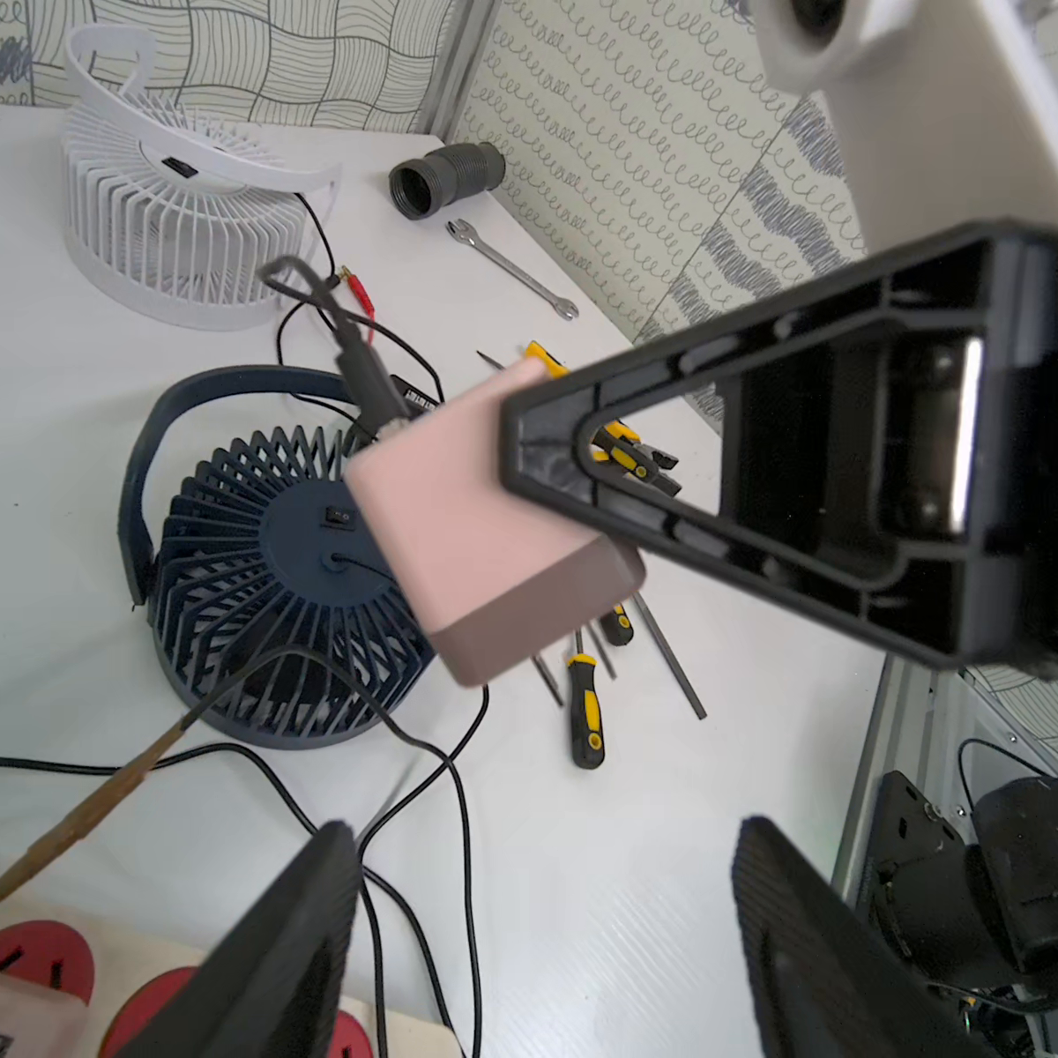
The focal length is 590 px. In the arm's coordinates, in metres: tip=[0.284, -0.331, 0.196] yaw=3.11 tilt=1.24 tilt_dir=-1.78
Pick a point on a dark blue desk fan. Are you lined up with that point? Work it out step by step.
Dark blue desk fan: pixel (279, 587)
Where the gripper would land, going straight down: (314, 982)
Gap right in the image ≈ -0.055 m
Gap up in the image ≈ 0.111 m
Image right, in the arm's axes = (cos(yaw), sin(yaw)) = (cos(3.11), sin(3.11)) = (-1.000, 0.032)
Image up, in the arm's axes = (-sin(yaw), cos(yaw)) = (-0.032, -1.000)
Move = gap right × image right + gap up × image up = -0.055 × (-1.000, 0.032) + 0.111 × (-0.032, -1.000) = (0.051, -0.113) m
Goal = tip + move = (0.284, -0.331) + (0.051, -0.113) = (0.335, -0.444) m
Distance to move = √(0.051² + (-0.113)²) = 0.124 m
Lined up (within 0.02 m)? 0.124 ≥ 0.02, so no
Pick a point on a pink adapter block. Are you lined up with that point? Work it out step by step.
Pink adapter block: pixel (473, 532)
Where the gripper would land, going straight down: (314, 982)
Gap right in the image ≈ -0.023 m, ignoring height (the point only appears right of the landing spot because of the viewpoint)
Gap up in the image ≈ 0.042 m
Image right, in the arm's axes = (cos(yaw), sin(yaw)) = (cos(3.11), sin(3.11)) = (-1.000, 0.032)
Image up, in the arm's axes = (-sin(yaw), cos(yaw)) = (-0.032, -1.000)
Move = gap right × image right + gap up × image up = -0.023 × (-1.000, 0.032) + 0.042 × (-0.032, -1.000) = (0.022, -0.043) m
Goal = tip + move = (0.284, -0.331) + (0.022, -0.043) = (0.306, -0.374) m
Distance to move = √(0.022² + (-0.043)²) = 0.048 m
Lined up (within 0.02 m)? 0.048 ≥ 0.02, so no
